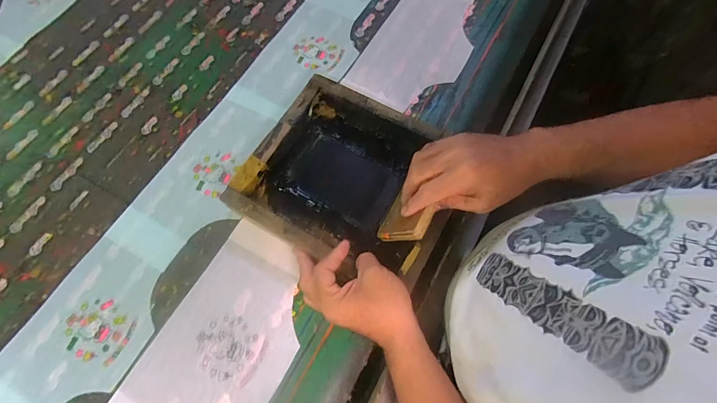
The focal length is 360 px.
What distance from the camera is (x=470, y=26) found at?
2.229ft

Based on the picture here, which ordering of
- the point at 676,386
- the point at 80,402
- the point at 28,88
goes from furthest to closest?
the point at 28,88, the point at 80,402, the point at 676,386

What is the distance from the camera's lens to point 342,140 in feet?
1.913

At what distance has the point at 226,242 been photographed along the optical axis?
0.515m

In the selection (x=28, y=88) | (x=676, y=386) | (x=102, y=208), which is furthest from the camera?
(x=28, y=88)

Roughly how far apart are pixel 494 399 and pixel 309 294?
0.734 feet

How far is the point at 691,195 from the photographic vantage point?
0.842 feet

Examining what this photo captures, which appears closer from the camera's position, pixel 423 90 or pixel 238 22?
pixel 423 90

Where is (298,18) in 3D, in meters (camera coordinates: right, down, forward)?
(-0.112, -0.343, 0.680)

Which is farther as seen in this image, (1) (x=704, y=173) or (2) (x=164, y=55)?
(2) (x=164, y=55)

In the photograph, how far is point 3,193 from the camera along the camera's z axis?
0.562 metres

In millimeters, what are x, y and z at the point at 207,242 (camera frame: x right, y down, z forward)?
(-215, 59, 518)

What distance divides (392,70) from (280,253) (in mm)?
368

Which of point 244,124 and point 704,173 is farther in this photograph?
point 244,124

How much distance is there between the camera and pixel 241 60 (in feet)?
2.126

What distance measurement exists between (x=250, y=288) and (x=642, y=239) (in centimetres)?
43.2

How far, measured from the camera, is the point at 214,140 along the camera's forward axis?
58.3 cm

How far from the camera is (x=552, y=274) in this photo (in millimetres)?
319

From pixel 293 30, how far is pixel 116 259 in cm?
48.3

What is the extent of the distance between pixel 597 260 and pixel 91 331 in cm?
58.7

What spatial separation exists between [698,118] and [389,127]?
365 mm

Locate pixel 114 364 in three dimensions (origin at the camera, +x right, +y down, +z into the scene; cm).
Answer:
(-30.9, 20.6, 46.1)

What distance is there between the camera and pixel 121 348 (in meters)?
0.468
